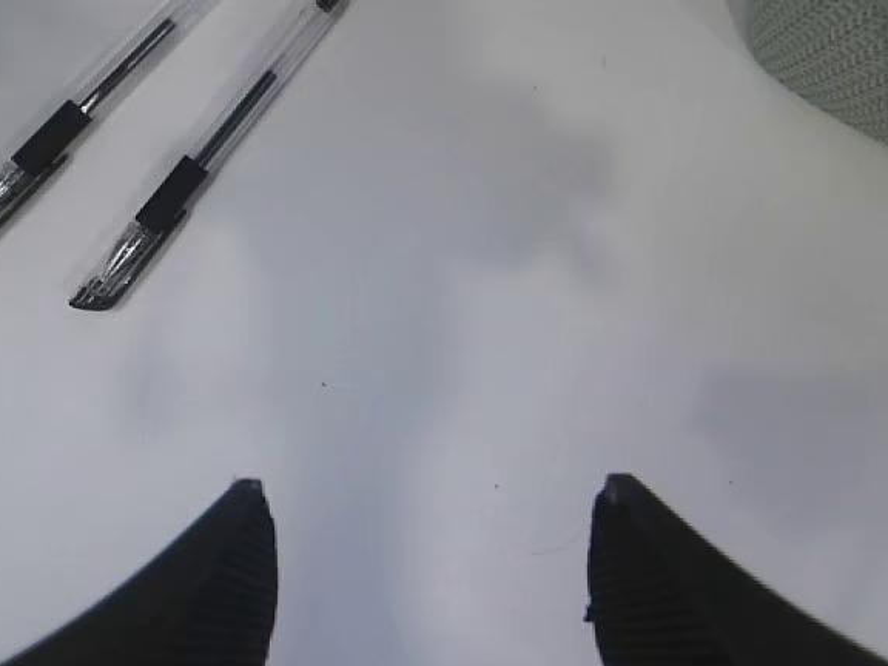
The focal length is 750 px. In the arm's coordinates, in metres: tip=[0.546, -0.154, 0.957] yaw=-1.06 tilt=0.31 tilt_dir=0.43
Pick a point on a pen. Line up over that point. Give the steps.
Pen: at (144, 238)
Going straight down, the gripper lands at: (408, 358)
Error right in the picture ≈ -0.096 m
Error up in the picture ≈ 0.045 m
Picture right, in the arm's axes = (cos(yaw), sin(yaw)) = (cos(-1.06), sin(-1.06)) = (0.489, -0.872)
Picture up, in the arm's axes = (-sin(yaw), cos(yaw)) = (0.872, 0.489)
Move = error right × picture right + error up × picture up = -0.096 × (0.489, -0.872) + 0.045 × (0.872, 0.489) = (-0.008, 0.106) m
New position = tip + move = (0.546, -0.154) + (-0.008, 0.106) = (0.538, -0.048) m
Distance to move = √((-0.008)² + 0.106²) = 0.106 m
Lined up before the move (within 0.02 m)? 0.106 ≥ 0.02, so no
